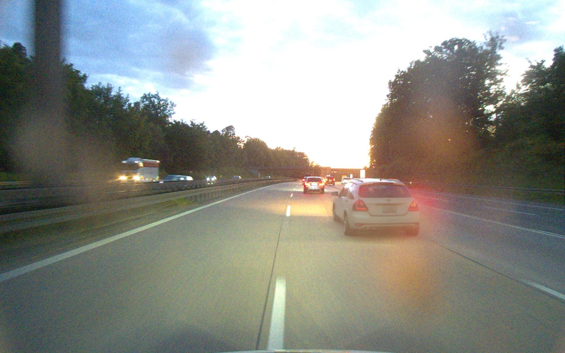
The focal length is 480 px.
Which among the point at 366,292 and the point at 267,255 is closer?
the point at 366,292

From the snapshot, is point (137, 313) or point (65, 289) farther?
point (65, 289)

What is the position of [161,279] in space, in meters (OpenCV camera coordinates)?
(-1.83, 1.46, 6.91)

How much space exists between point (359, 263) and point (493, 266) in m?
2.28

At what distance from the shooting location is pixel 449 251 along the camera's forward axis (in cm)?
981

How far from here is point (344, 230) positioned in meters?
13.4

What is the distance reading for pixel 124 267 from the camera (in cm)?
779

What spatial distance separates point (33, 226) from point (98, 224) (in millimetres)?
4007

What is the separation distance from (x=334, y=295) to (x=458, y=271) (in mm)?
2629

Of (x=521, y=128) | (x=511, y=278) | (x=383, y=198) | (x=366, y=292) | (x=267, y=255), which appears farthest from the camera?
(x=521, y=128)

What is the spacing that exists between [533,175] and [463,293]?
43.8 metres

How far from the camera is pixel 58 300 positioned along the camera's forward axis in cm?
575

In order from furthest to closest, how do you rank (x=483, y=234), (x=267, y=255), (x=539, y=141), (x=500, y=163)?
(x=500, y=163)
(x=539, y=141)
(x=483, y=234)
(x=267, y=255)

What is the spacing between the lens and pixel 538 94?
2482 inches

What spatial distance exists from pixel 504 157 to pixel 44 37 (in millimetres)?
51106

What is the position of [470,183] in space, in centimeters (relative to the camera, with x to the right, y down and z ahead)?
(1909, 99, 4943)

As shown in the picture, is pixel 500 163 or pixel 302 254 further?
pixel 500 163

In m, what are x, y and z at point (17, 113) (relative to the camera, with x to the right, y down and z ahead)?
(-38.99, -8.23, 68.60)

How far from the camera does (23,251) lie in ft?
30.0

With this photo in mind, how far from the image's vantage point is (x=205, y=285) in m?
6.50

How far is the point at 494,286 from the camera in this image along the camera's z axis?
6.60 metres

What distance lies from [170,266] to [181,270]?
0.39 meters

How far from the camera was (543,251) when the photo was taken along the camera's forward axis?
9.92 meters
